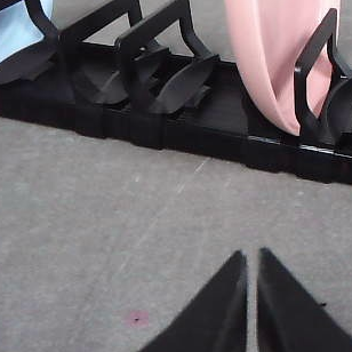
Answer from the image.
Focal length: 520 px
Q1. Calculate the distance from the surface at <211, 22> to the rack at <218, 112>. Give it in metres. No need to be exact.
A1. About 0.20 metres

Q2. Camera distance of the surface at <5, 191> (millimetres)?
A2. About 355 millimetres

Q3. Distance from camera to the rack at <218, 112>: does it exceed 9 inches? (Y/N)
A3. Y

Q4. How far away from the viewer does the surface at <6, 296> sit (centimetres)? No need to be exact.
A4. About 28 centimetres

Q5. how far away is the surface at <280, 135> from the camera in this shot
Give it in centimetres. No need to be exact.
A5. About 33 centimetres

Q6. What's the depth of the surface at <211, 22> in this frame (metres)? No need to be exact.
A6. About 0.57 metres

